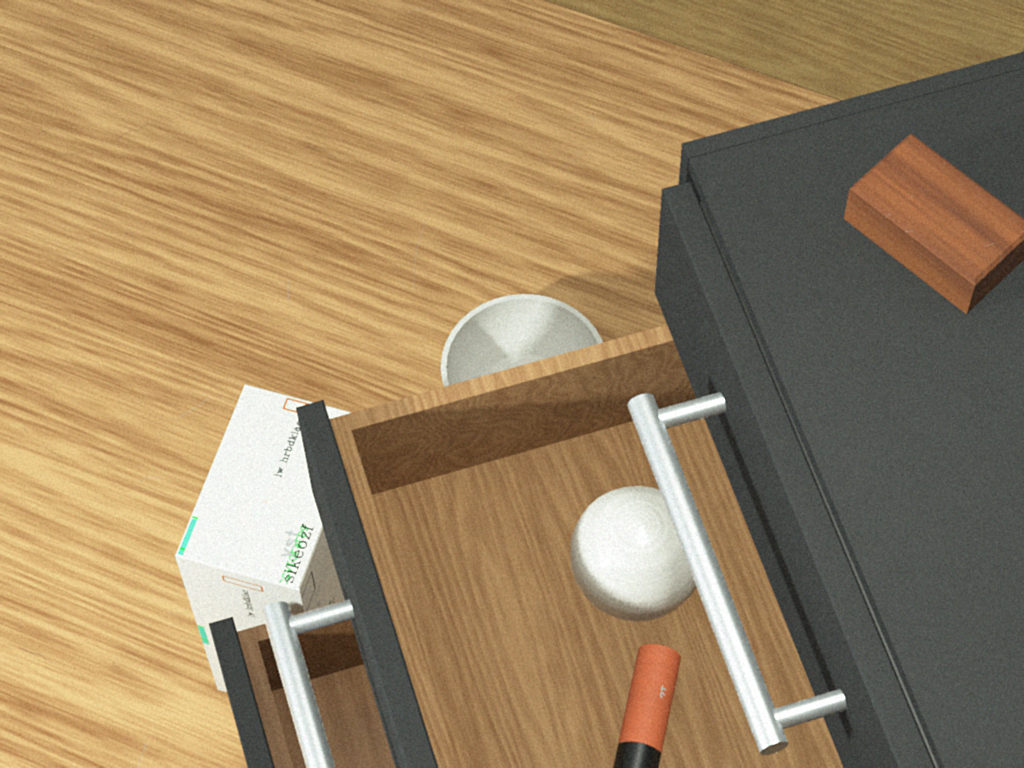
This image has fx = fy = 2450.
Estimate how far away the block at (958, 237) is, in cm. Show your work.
Real size ~ 6.3 cm
Endpoints: (871, 169), (1006, 275)
Size in the image = sqrt((1006 - 871)**2 + (275 - 169)**2) = 172 px
Depth = focal length * real size / size in the image = 2450 * 6.3 / 172 = 89.7 cm
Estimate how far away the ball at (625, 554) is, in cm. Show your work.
Real size ~ 5.5 cm
Endpoints: (602, 495), (650, 620)
Size in the image = sqrt((650 - 602)**2 + (620 - 495)**2) = 134 px
Depth = focal length * real size / size in the image = 2450 * 5.5 / 134 = 100.6 cm
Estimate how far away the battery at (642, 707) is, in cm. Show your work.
Real size ~ 1.8 cm
Endpoints: (626, 704), (669, 712)
Size in the image = sqrt((669 - 626)**2 + (712 - 704)**2) = 44 px
Depth = focal length * real size / size in the image = 2450 * 1.8 / 44 = 100.2 cm
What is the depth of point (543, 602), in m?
1.046
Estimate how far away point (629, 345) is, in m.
1.034
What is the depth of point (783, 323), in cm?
90.6
